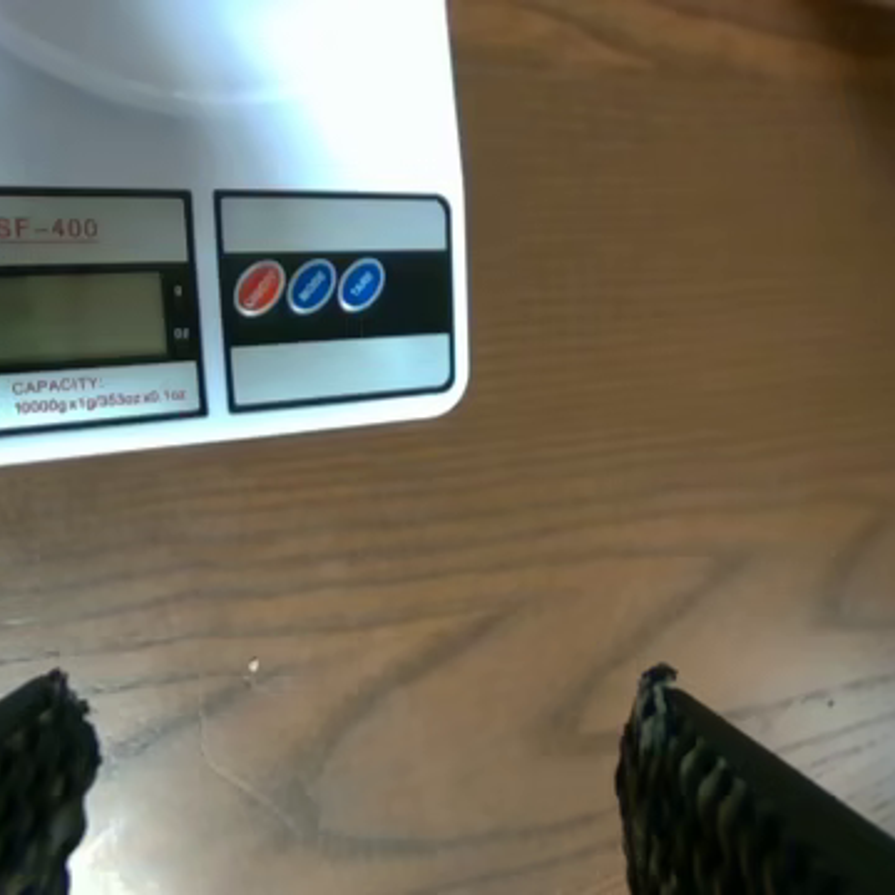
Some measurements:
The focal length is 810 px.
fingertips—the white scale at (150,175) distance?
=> Looks like 14.7 centimeters.
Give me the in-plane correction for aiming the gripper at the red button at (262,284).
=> Shift it 2.6 centimeters to the left and 1.9 centimeters up.
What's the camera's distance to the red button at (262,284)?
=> Maybe 20.7 centimeters.
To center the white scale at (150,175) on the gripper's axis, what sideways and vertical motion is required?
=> The in-plane displacement from the gripper axis to the white scale at (150,175) amounts to 5.1 centimeters to the left and 4.6 centimeters up.
